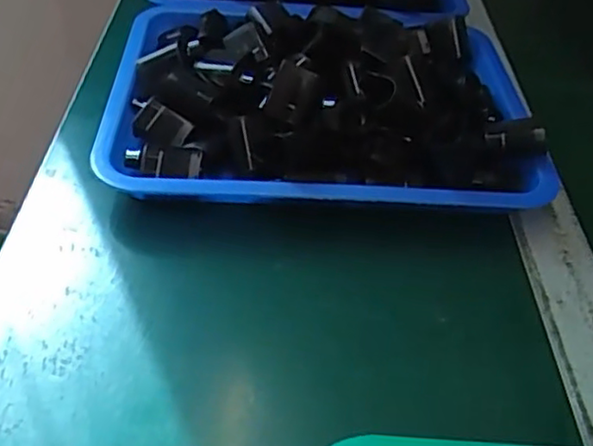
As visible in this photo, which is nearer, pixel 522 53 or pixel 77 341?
pixel 77 341

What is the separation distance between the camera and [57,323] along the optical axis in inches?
15.10

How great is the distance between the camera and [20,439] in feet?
1.10

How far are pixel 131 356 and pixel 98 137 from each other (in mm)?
162

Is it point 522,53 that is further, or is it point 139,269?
point 522,53

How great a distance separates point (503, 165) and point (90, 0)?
0.84m

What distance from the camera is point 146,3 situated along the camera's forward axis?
0.62m

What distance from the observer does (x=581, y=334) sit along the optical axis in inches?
16.40

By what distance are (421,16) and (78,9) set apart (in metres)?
0.69

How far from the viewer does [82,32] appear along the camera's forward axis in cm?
112.3

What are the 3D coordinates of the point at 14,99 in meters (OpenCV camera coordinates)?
(-0.546, -0.238, 1.248)

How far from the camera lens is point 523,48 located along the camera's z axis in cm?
106.8

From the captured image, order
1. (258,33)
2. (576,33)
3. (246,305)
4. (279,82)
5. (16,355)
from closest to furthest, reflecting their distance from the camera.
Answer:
(16,355) → (246,305) → (279,82) → (258,33) → (576,33)

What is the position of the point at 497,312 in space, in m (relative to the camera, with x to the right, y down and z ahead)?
(0.128, 0.057, 0.420)

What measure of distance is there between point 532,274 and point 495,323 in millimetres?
52

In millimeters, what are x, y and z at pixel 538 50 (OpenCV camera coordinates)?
(399, -285, 1070)

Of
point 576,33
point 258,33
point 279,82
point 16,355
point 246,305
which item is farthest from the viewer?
point 576,33

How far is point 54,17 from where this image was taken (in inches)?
43.63

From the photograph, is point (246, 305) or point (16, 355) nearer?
point (16, 355)

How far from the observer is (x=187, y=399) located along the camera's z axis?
14.20 inches

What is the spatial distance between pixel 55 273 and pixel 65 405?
0.09 metres

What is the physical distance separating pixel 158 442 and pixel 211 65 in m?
0.30

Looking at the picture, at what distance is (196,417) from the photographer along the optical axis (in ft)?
1.17
